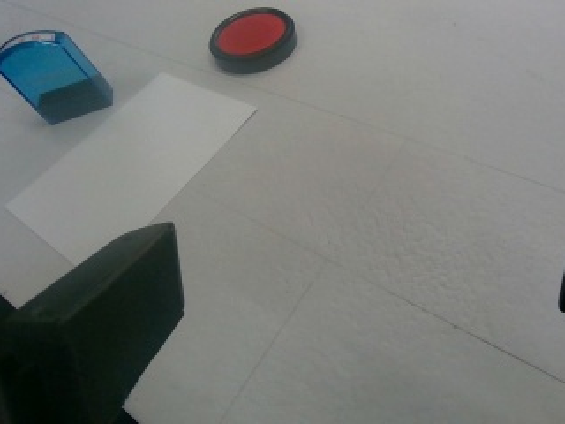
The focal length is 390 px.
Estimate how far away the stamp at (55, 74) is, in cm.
28.5
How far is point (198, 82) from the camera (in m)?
0.296
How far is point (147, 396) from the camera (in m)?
0.175
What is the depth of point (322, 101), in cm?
26.4
